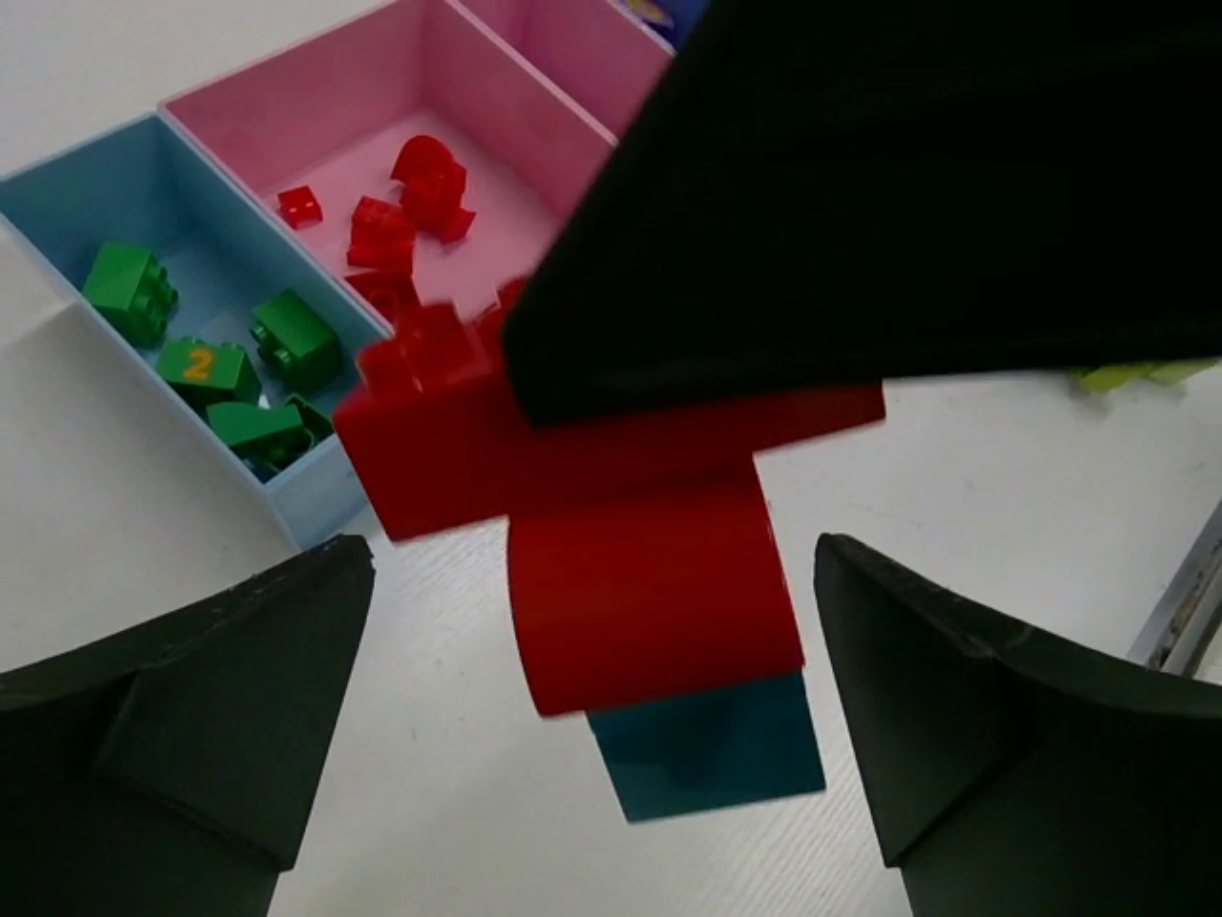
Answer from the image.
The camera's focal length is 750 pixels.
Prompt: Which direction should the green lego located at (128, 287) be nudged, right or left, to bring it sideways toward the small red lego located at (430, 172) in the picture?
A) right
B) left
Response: A

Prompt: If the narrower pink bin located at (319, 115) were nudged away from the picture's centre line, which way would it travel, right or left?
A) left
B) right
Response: A

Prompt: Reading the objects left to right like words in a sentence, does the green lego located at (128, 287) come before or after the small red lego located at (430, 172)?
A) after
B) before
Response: B

